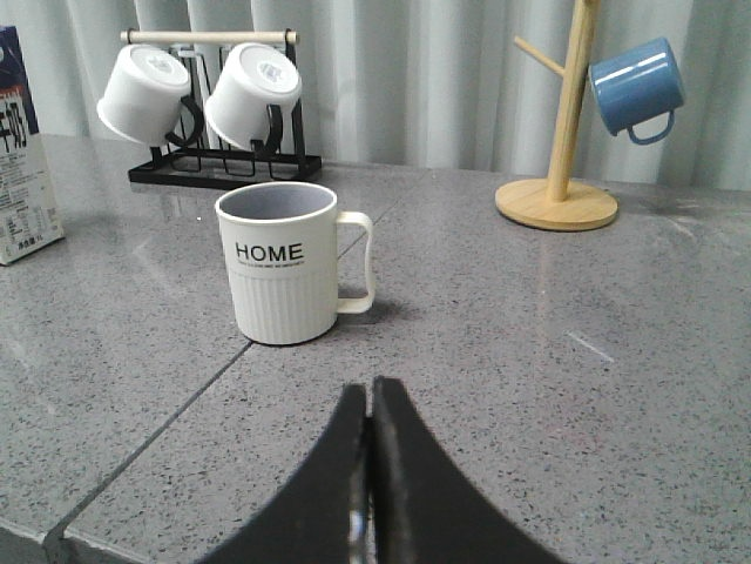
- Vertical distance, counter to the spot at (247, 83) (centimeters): 14
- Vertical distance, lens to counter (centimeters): 23
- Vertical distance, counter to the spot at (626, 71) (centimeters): 15
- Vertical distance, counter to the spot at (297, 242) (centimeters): 8
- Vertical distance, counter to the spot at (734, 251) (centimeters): 0
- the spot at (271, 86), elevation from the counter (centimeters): 13
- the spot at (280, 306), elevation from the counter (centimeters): 3
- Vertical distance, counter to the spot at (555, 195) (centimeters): 2
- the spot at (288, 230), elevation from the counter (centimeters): 9
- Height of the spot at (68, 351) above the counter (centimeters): 0
